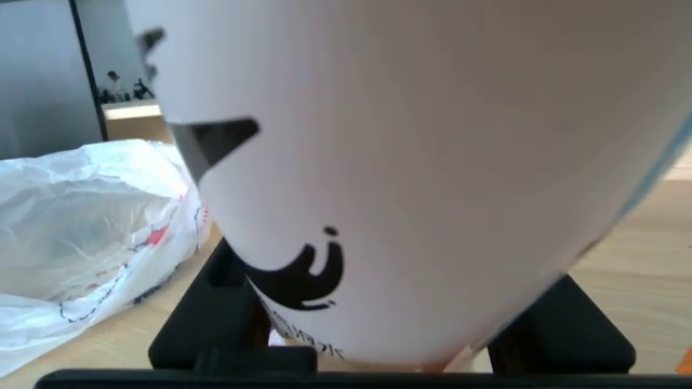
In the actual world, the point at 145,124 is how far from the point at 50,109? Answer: 16.1 centimeters
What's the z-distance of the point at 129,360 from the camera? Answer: 30.5 centimeters
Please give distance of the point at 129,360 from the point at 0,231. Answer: 28.7 centimeters
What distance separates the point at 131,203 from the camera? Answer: 51.3 centimeters
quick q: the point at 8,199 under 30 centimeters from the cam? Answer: no
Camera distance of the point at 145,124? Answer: 72.0 centimeters
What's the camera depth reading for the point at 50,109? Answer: 66.0 centimeters
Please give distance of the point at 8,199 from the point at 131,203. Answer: 13.2 centimeters
